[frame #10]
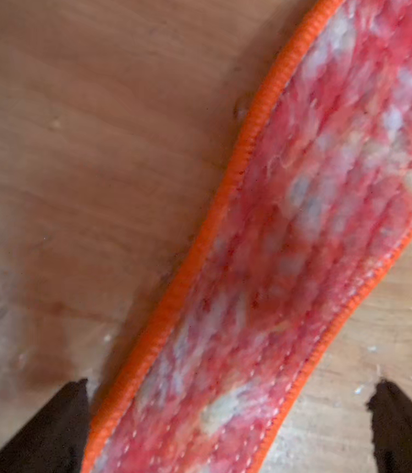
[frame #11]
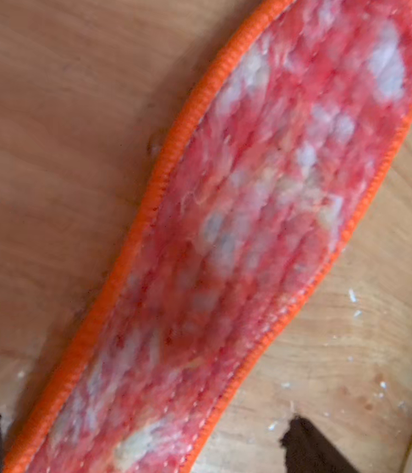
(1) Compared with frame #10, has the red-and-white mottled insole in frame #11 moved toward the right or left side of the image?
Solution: left
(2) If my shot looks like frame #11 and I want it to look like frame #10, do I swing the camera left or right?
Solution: left
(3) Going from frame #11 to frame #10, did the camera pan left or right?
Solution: left
